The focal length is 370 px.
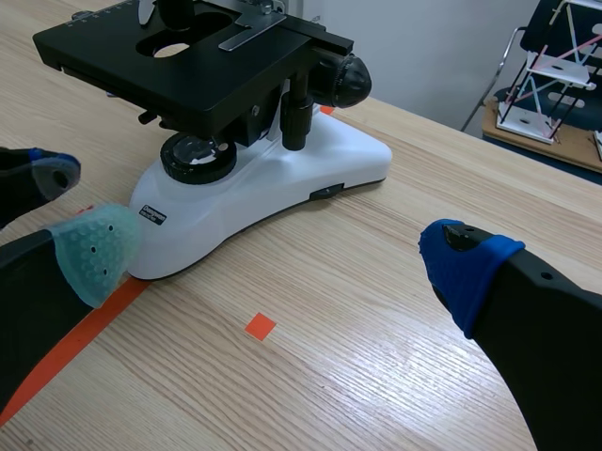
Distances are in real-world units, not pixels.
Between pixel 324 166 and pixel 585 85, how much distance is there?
1.055m

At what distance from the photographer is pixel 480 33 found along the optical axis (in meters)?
1.182

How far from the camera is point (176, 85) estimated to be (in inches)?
8.09

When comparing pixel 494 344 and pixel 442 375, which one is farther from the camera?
pixel 442 375

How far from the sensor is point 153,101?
0.203 metres

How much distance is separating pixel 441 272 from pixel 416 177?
0.361 meters

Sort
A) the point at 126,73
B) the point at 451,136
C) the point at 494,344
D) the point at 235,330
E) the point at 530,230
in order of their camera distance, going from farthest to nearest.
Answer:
the point at 451,136 → the point at 530,230 → the point at 235,330 → the point at 126,73 → the point at 494,344

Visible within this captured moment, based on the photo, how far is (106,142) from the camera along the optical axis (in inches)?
17.41

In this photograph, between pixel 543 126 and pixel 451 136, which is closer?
pixel 451 136

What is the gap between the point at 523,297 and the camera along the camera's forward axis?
0.255ft

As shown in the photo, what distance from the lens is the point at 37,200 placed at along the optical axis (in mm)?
251

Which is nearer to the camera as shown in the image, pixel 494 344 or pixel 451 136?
pixel 494 344

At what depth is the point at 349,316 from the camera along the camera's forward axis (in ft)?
1.064

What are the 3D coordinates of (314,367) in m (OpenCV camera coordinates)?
(0.006, 0.115, 0.293)

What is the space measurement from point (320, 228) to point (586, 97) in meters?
1.156

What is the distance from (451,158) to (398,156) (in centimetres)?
7.1

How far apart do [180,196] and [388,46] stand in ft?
4.047

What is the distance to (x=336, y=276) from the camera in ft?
1.145

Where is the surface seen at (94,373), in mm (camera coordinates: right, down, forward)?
(-161, 114, 276)

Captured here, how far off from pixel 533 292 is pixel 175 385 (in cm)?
27.1

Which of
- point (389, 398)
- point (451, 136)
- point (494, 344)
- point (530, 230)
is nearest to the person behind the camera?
point (494, 344)

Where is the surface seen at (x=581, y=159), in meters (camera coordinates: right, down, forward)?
(0.787, -0.185, 1.041)

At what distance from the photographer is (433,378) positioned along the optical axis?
0.296 m
